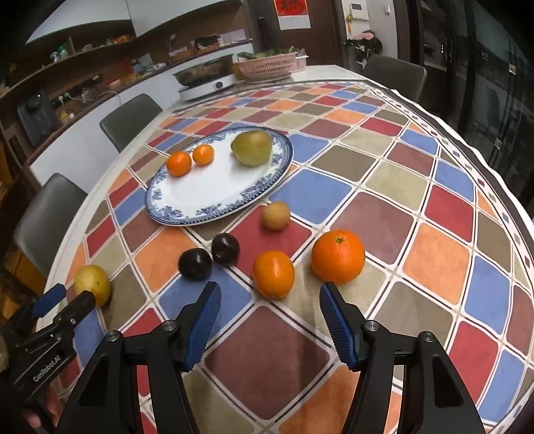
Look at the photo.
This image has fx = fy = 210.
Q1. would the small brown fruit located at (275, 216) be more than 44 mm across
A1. No

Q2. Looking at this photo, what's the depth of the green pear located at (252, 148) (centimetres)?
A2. Roughly 23.0 cm

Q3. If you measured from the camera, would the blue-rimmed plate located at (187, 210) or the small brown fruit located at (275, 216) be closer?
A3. The small brown fruit

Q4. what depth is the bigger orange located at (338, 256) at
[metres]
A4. Roughly 0.131 m

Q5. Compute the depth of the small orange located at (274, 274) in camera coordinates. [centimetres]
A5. Roughly 13.7 cm

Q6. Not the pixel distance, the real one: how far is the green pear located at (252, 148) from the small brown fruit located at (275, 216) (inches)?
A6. Roughly 4.1 in

